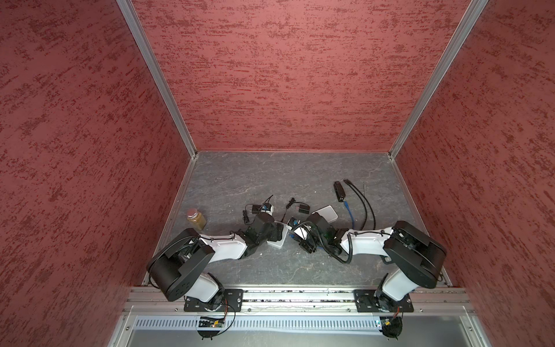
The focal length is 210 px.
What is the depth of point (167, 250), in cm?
44.3
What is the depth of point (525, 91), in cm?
59.2
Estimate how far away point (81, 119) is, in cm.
57.8
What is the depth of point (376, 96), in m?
0.996
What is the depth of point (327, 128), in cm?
113.7
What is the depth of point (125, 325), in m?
0.705
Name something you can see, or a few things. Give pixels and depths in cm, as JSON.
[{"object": "spice jar with brown contents", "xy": [197, 219], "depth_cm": 86.6}]
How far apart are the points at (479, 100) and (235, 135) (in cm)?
106.1
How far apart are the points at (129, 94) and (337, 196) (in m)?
0.960
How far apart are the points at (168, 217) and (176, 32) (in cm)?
79.8
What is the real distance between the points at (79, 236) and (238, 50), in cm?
80.5
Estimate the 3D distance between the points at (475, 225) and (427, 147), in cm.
40.0
